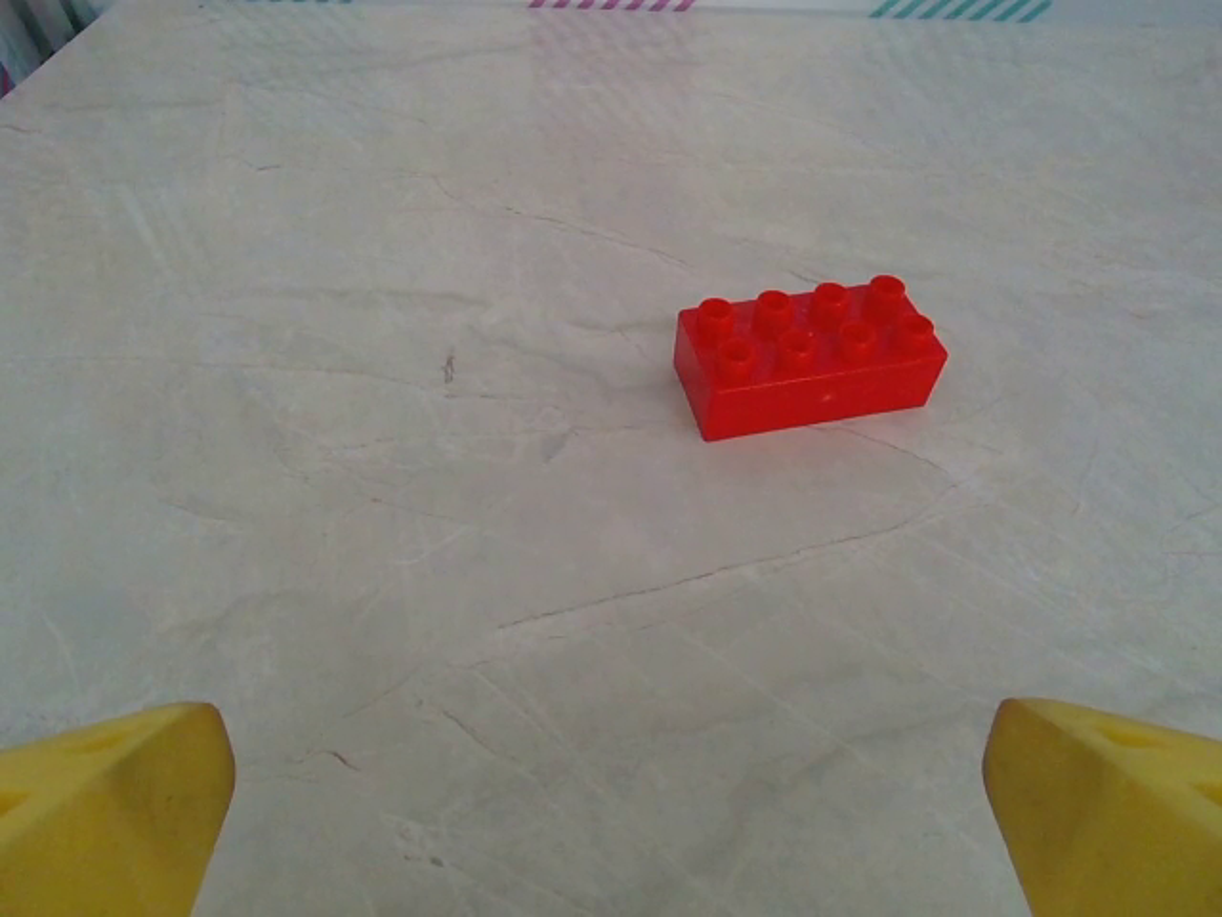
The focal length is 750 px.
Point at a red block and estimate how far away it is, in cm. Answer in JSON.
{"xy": [778, 362], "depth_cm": 18.9}
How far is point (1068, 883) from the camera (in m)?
0.08
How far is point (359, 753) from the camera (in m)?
0.15
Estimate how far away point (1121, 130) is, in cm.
29.8
